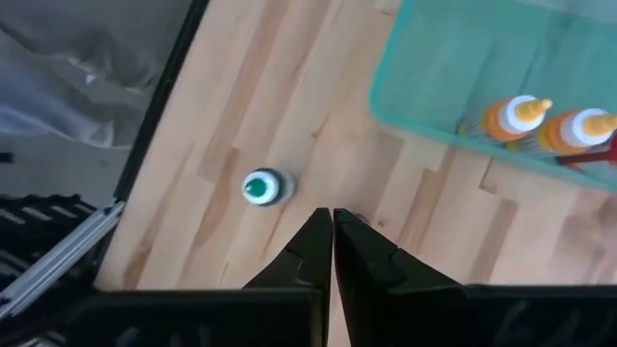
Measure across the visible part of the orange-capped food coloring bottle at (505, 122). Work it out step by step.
Physical size ≈ 3.3 cm
Edges: (500, 100), (510, 140)
Apparent size = √((510 − 500)² + (140 − 100)²) = 41 px
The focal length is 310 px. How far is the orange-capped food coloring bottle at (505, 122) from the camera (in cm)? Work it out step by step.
Depth = focal length × physical size ÷ apparent size = 310 × 3.3 ÷ 41 = 25.0 cm
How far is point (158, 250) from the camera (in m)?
0.37
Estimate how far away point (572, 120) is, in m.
0.23
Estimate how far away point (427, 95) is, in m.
0.34
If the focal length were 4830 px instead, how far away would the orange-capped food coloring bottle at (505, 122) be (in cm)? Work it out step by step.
Depth = focal length × physical size ÷ apparent size = 4830 × 3.3 ÷ 41 = 388.8 cm
